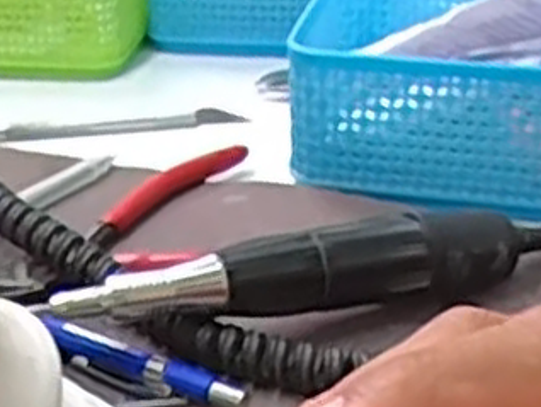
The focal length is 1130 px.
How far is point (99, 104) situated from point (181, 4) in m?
0.073

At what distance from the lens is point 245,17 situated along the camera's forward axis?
59.0cm

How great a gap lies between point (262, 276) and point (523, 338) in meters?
0.188

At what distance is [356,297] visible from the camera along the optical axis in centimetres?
36.6

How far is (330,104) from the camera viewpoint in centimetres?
43.6

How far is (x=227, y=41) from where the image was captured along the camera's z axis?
0.595 metres

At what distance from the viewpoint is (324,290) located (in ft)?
1.175

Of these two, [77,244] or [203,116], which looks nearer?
[77,244]

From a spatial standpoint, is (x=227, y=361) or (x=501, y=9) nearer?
(x=227, y=361)

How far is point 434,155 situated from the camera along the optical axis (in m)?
0.436

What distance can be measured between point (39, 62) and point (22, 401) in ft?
1.591

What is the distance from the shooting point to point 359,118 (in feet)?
1.432

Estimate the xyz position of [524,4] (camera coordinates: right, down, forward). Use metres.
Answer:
(0.106, -0.083, 0.468)

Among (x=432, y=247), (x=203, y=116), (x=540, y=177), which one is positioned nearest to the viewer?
(x=432, y=247)

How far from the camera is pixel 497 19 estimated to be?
47.7cm

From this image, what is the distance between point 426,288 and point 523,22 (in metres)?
0.165

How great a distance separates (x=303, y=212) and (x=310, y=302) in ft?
0.301

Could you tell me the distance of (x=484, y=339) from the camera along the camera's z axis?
168mm

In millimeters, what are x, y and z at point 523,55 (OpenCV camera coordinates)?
(99, -58, 444)

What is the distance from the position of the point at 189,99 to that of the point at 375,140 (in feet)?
0.503

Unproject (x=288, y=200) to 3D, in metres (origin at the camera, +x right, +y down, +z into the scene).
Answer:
(0.007, -0.001, 0.451)

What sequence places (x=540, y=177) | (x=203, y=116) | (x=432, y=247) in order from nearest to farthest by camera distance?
(x=432, y=247), (x=540, y=177), (x=203, y=116)

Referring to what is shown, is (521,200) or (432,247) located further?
(521,200)
